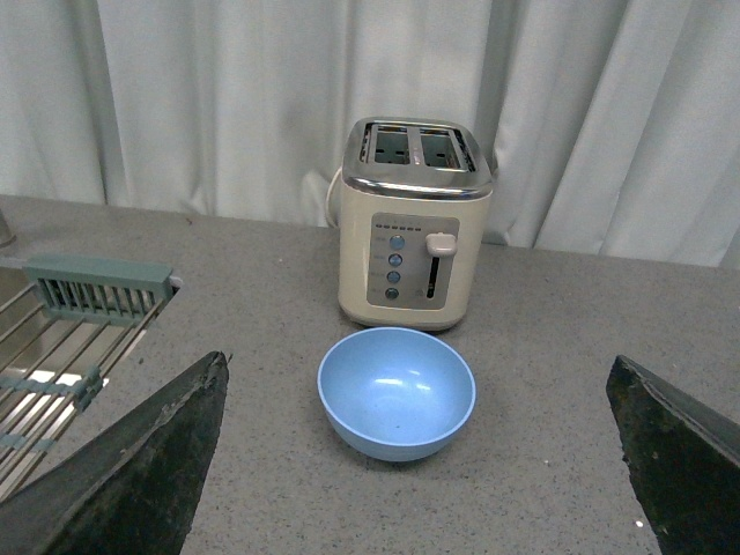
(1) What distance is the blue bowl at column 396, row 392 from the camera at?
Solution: I'd say 0.449 metres.
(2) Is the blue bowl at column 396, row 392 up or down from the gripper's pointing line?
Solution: Go down.
